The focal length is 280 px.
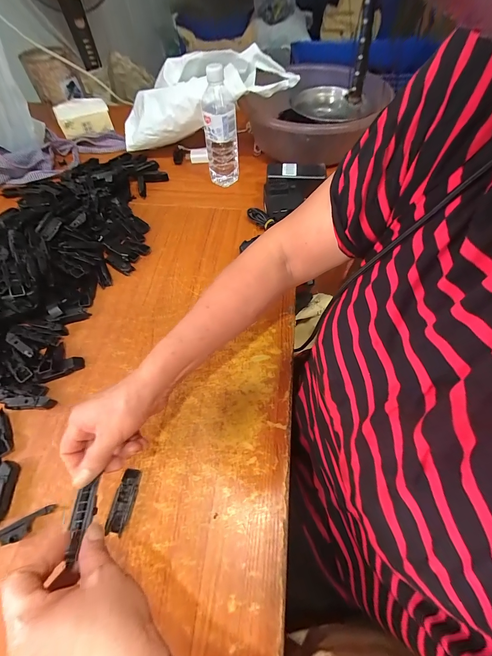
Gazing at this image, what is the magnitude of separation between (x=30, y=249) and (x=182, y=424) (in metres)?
0.414

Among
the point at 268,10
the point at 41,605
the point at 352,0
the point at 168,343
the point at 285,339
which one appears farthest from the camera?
the point at 352,0

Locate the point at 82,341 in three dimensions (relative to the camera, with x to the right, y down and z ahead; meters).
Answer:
(-0.265, 0.022, 0.448)

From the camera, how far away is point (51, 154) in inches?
27.91

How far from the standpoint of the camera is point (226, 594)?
0.960 feet

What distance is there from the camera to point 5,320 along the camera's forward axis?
43.8cm

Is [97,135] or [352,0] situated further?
[352,0]

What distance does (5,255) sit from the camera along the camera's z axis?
0.484m

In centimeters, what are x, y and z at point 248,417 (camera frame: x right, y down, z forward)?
(0.4, 12.5, 38.5)

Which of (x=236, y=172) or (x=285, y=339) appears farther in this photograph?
(x=236, y=172)

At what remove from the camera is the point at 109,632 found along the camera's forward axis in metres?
0.189

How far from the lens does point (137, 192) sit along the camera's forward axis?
0.650 meters

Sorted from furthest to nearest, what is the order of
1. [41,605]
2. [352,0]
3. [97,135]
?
[352,0] > [97,135] > [41,605]

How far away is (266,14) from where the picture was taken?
136.8 centimetres

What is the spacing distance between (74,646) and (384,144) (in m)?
0.412

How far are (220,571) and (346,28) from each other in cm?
251.4

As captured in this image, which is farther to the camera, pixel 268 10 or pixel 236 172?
pixel 268 10

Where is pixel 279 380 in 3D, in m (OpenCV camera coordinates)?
(0.049, 0.078, 0.409)

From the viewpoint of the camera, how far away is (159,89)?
62.0cm

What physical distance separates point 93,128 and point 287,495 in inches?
38.46

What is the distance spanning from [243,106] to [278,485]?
852 millimetres

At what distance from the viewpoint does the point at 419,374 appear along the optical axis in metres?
0.203

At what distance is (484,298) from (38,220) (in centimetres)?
69.5
